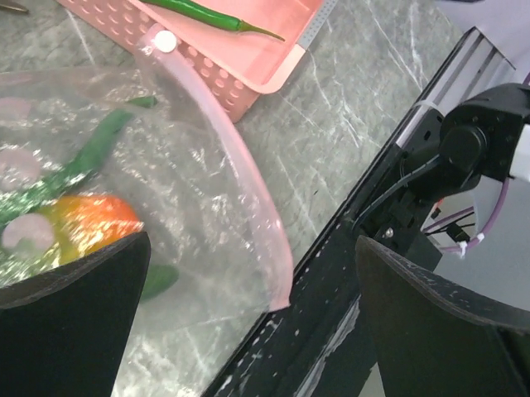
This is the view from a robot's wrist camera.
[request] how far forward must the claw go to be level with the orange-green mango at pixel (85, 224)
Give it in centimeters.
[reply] Roughly 5 cm ahead of the tips.
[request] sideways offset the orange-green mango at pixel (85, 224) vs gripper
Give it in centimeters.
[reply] 11 cm left or so.
